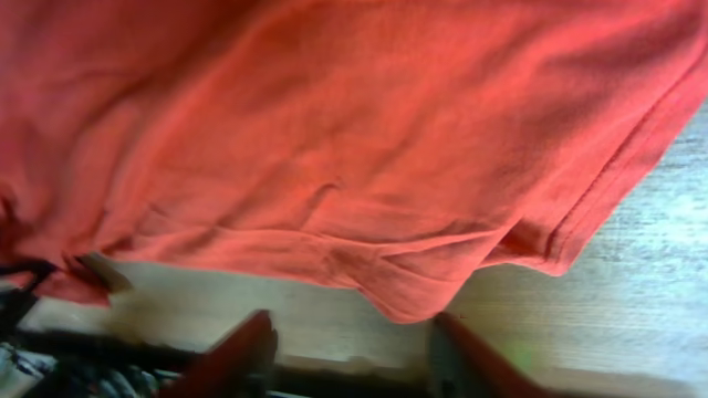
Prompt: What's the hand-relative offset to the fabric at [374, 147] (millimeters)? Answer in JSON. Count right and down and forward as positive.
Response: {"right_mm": 11, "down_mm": -19, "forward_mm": 104}

